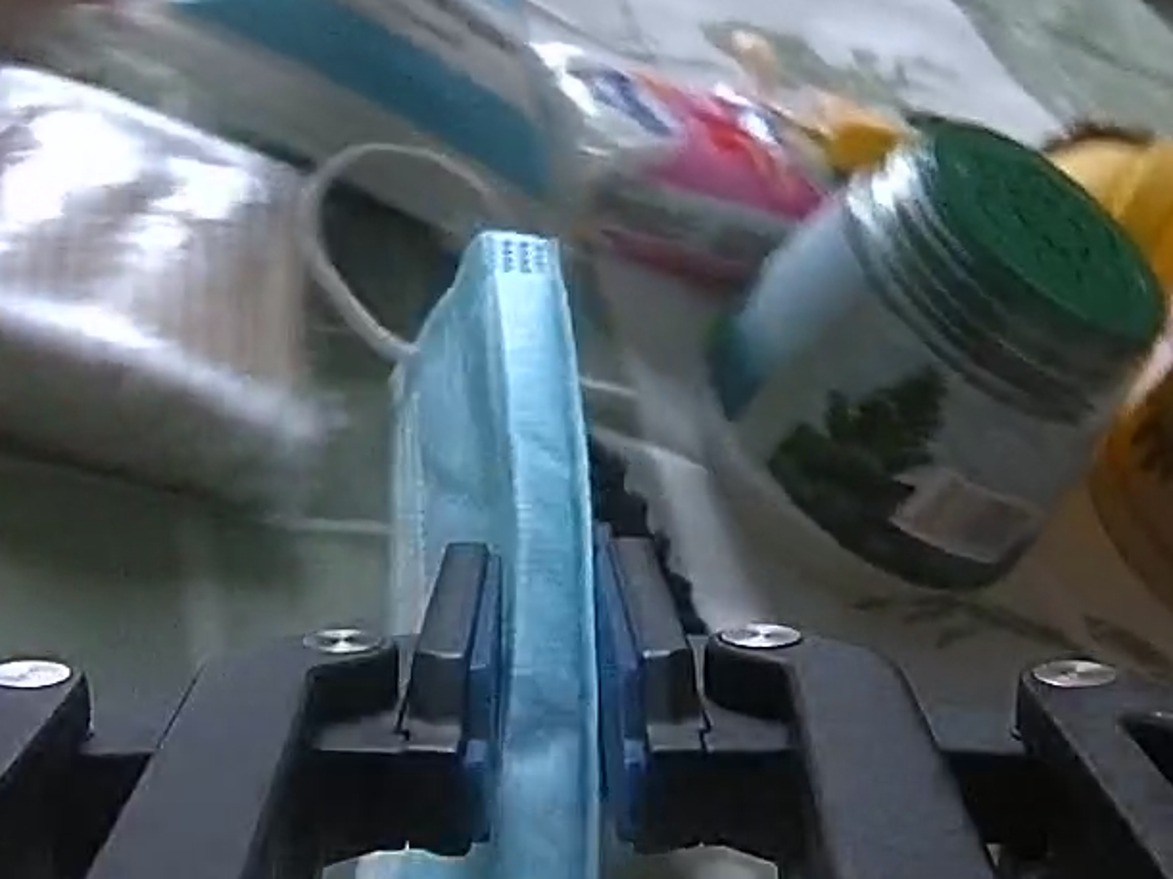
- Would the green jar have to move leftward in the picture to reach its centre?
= yes
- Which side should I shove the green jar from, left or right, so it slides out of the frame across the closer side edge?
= left
